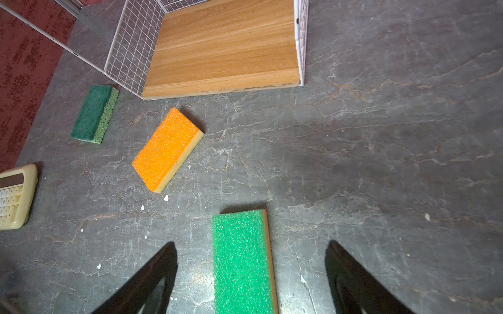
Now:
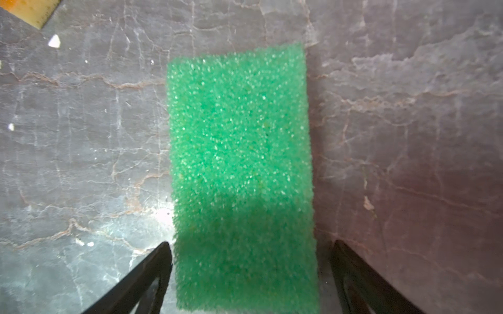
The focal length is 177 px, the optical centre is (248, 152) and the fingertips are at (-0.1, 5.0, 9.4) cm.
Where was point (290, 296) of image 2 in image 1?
out of view
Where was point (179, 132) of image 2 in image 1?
[216, 246]
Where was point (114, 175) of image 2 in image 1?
[188, 262]
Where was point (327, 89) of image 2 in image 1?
[278, 220]
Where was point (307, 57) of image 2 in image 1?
[268, 207]
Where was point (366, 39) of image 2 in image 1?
[292, 197]
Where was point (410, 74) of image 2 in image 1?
[313, 214]
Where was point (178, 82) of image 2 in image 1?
[215, 224]
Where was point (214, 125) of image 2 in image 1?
[229, 243]
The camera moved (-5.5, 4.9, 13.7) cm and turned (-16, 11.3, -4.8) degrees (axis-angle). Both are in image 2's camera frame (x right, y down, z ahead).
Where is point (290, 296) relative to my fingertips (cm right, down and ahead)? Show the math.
Same point in image 1: out of view, so can't triangulate
Depth ≈ 7.9 cm
Right of the camera ≈ 1.9 cm
Down from the camera ≈ 6.1 cm
Offset = (right, down, depth) - fingertips = (1.9, 6.1, 7.9) - (-0.1, 5.0, 9.4) = (2.0, 1.1, -1.5) cm
Between the fingers? yes
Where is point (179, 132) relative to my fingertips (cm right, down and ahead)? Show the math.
Same point in image 1: (216, 246)
Lens distortion: small, but non-square pixels can throw off triangulation
Depth ≈ 8.6 cm
Right of the camera = (x - centre x) · depth / focal length = (179 - 248) · 8.6 / 177 = -3.4 cm
Down from the camera = (y - centre y) · depth / focal length = (132 - 152) · 8.6 / 177 = -1.0 cm
Offset = (right, down, depth) - fingertips = (-3.4, -1.0, 8.6) - (-0.1, 5.0, 9.4) = (-3.3, -6.0, -0.8) cm
Between the fingers? no
